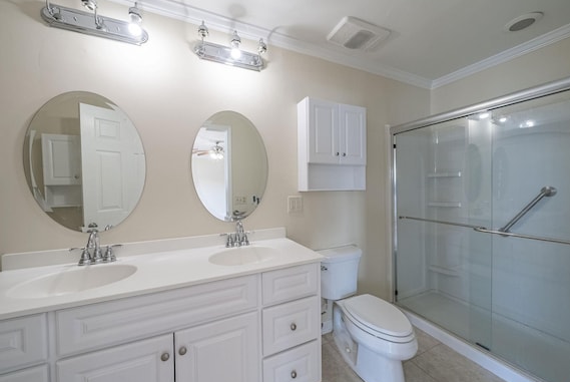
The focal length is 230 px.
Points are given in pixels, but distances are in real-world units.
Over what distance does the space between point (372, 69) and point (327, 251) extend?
1689 mm

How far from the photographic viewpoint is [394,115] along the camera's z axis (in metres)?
2.23

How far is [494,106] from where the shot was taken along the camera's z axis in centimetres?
151

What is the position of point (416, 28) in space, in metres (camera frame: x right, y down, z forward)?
(0.95, -1.17, 1.62)

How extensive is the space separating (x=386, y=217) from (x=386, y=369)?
1.24 metres

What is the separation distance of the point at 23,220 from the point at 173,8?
4.68 feet

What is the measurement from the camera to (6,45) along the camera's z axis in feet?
3.69

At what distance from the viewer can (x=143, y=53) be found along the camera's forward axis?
1358 millimetres

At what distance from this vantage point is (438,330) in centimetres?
181

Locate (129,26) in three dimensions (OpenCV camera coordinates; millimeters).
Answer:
(-851, -903, 1263)

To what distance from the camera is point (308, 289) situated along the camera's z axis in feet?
4.13

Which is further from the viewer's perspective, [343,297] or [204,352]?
[343,297]

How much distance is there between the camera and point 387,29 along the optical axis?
1.62 metres

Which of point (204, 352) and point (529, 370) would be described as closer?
point (204, 352)

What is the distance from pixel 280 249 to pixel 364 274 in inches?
41.0

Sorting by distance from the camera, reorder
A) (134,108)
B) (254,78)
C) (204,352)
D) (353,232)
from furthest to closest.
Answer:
1. (353,232)
2. (254,78)
3. (134,108)
4. (204,352)

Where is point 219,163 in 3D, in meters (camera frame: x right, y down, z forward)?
(-0.44, -0.19, 1.57)

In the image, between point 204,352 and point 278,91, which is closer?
point 204,352

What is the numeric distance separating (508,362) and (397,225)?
114 centimetres

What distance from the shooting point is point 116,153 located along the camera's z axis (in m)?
1.32

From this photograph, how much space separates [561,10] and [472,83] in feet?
2.40

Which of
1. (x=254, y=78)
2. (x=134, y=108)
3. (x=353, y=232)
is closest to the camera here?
(x=134, y=108)

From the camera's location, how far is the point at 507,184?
5.90ft
